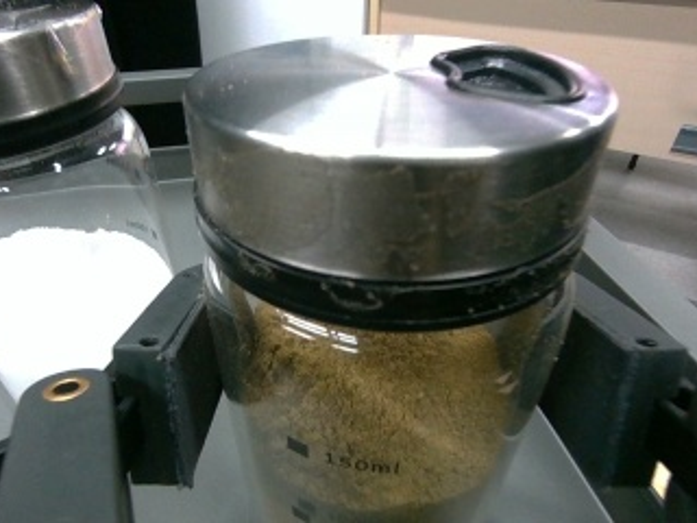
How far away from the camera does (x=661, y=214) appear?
161.0 cm

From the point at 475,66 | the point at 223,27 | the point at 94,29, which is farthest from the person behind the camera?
the point at 223,27

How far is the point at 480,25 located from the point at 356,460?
1578 mm

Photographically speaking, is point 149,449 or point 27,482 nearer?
point 27,482

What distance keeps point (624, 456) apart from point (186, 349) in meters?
0.07

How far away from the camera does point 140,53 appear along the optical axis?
110.1cm

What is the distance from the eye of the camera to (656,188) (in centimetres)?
174.5

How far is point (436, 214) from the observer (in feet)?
0.16

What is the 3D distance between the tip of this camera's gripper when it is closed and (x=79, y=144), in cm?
8.1

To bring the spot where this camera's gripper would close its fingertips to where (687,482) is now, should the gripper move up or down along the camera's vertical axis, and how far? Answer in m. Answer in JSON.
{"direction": "down", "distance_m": 0.024}

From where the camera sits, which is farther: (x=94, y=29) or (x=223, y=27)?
(x=223, y=27)

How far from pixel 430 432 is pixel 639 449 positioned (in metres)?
0.04

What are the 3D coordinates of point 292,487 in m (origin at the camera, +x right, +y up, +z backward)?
(-0.009, -0.038, -0.078)

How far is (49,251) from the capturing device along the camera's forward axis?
122 mm

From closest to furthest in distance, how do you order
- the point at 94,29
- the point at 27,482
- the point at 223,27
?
the point at 27,482
the point at 94,29
the point at 223,27

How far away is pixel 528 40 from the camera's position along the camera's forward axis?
1375mm

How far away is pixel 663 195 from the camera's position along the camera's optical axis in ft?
5.61

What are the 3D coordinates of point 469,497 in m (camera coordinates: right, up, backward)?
(0.020, -0.039, -0.079)

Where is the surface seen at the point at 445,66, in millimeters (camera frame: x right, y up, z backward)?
(14, 28, -68)

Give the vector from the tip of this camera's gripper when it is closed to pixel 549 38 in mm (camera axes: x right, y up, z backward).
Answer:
(562, 636, -1236)

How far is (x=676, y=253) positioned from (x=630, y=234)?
5.29 inches

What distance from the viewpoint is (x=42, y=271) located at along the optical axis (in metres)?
0.12

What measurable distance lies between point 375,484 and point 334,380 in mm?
21

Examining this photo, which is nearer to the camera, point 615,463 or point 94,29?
point 615,463

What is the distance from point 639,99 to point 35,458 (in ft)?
5.25

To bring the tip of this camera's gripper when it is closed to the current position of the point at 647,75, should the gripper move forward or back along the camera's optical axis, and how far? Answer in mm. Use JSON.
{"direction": "forward", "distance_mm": 1178}

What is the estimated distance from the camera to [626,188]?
174.4 cm
